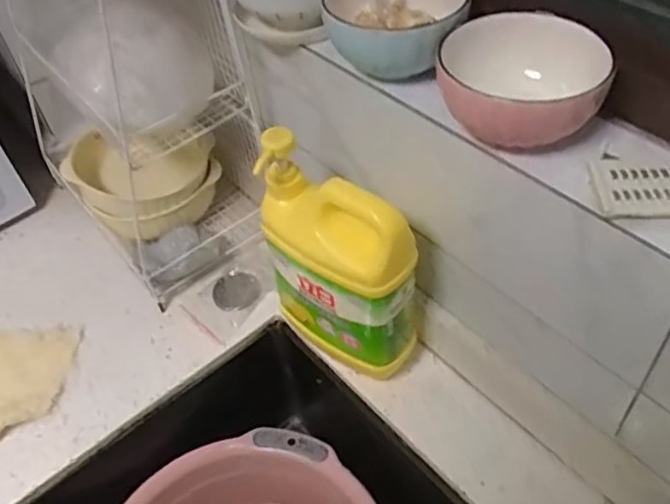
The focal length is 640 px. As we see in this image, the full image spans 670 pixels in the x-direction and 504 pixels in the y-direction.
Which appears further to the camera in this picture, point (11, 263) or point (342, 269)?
point (11, 263)

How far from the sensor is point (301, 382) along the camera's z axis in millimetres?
829

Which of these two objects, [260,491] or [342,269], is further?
[260,491]

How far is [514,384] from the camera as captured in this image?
0.60 meters

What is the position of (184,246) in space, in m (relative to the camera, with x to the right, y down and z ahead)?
(-0.172, -0.006, 0.730)

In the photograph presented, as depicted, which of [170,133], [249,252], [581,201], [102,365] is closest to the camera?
[581,201]

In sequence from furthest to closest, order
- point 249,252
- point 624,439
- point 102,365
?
1. point 249,252
2. point 102,365
3. point 624,439

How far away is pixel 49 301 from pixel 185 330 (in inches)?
7.78

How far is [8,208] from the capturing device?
82.3 cm

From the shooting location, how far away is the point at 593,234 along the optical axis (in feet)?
1.38

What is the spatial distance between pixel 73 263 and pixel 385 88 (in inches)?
19.78

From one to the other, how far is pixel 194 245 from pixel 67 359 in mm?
184

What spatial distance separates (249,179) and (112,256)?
197mm

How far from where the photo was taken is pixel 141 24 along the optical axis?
0.65m

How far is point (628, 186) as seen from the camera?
0.41m

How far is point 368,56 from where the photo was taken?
1.591 feet

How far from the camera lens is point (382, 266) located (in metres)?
0.53

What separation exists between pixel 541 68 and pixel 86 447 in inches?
21.40

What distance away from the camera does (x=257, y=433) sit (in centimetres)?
72.5

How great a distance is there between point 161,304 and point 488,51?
459mm

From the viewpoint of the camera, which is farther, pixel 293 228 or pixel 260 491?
pixel 260 491

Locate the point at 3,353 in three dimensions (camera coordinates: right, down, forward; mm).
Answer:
(-370, 114, 717)

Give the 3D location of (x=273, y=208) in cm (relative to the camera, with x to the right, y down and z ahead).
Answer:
(-5.5, -3.9, 57.2)
